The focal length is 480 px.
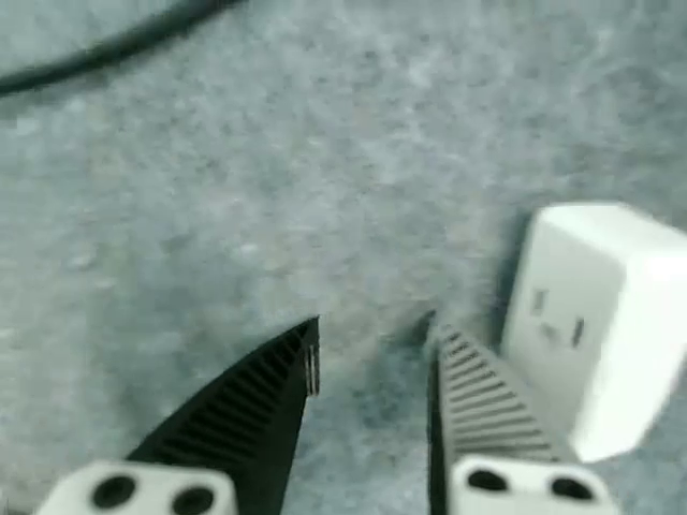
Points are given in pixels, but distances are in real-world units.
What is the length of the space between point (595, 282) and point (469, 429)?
4.0 cm

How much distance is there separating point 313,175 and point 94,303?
0.219 feet

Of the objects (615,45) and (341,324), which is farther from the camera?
(341,324)

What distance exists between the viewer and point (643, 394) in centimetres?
10.3

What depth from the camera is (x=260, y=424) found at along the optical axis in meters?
0.092

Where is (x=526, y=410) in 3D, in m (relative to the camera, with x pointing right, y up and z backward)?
(0.034, -0.028, -0.090)

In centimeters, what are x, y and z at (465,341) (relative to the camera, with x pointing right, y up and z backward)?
(2.8, -1.9, -11.1)

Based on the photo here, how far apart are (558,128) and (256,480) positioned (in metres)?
0.093

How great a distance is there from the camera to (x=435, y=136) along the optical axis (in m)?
0.107

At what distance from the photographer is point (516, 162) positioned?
0.357ft

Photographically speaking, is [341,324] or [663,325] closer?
[663,325]

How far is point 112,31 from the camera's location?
10.0 centimetres

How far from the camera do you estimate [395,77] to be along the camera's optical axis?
10.2 centimetres

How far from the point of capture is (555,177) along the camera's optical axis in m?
0.110

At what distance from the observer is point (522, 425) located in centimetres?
8.6

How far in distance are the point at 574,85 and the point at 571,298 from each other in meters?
0.045

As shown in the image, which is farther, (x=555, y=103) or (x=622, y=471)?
(x=622, y=471)

